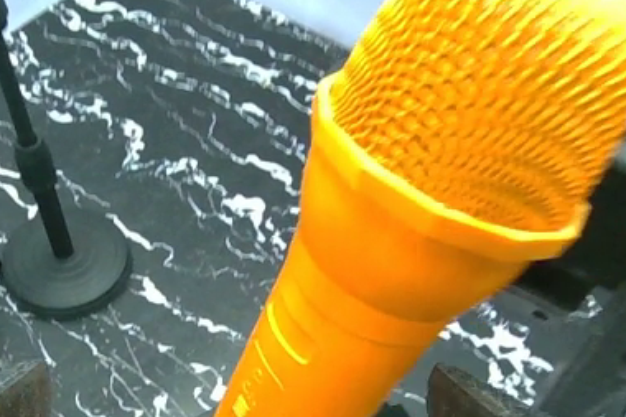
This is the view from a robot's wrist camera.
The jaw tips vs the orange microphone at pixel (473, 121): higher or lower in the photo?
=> lower
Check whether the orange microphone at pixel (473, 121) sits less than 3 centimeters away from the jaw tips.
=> no
